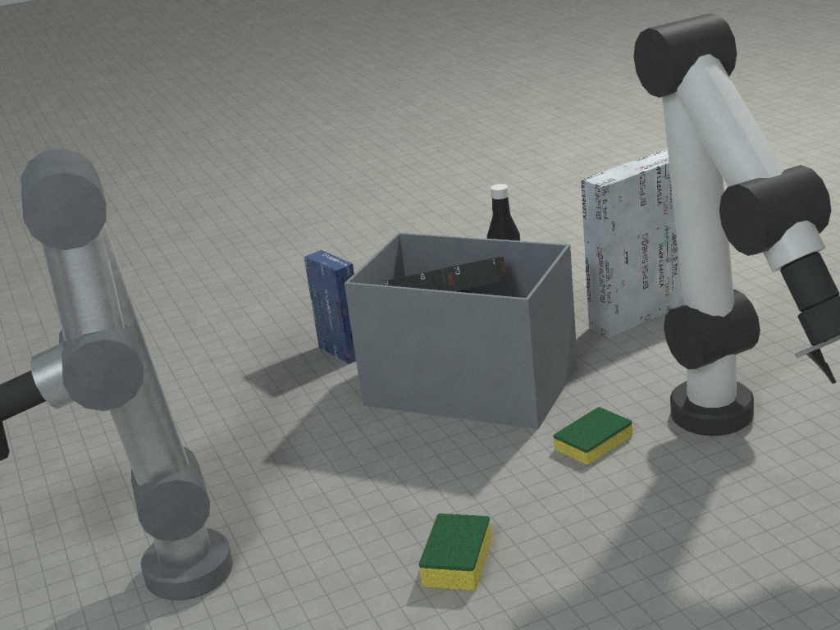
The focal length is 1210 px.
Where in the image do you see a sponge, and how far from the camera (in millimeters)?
[592,435], 1767 millimeters

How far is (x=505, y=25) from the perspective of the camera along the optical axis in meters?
4.188

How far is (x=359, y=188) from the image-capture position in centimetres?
288.6

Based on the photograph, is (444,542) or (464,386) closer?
(444,542)

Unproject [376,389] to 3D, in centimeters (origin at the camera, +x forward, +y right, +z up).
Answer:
(194.2, -7.0, -11.9)

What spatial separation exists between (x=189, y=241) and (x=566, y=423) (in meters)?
1.170

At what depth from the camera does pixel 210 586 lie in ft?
5.171

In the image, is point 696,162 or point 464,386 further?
point 464,386

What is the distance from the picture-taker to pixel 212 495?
1.785m

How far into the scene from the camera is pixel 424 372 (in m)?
1.887

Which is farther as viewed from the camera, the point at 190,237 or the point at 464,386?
the point at 190,237

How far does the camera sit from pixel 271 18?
4.705m

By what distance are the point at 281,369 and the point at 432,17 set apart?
259.9 cm

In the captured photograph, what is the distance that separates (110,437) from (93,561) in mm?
332

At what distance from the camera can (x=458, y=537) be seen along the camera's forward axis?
1.566 m

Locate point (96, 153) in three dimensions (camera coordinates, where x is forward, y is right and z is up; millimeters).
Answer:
(3368, -898, 447)

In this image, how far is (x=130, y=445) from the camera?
4.906 ft

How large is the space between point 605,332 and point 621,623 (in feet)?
2.384
